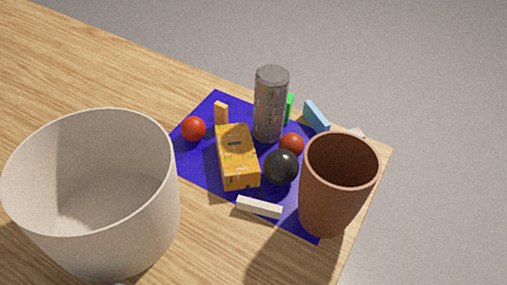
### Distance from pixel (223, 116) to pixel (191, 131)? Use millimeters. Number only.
63

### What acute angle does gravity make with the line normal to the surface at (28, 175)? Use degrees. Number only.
88

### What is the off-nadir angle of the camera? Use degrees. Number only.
42

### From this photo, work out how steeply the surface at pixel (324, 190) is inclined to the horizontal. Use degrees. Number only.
90

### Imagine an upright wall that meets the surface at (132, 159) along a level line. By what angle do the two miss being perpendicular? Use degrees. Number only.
86

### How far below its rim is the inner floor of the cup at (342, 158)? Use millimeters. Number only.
131

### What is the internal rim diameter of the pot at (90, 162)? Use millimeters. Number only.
183

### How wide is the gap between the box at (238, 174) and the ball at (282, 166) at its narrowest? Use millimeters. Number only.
6

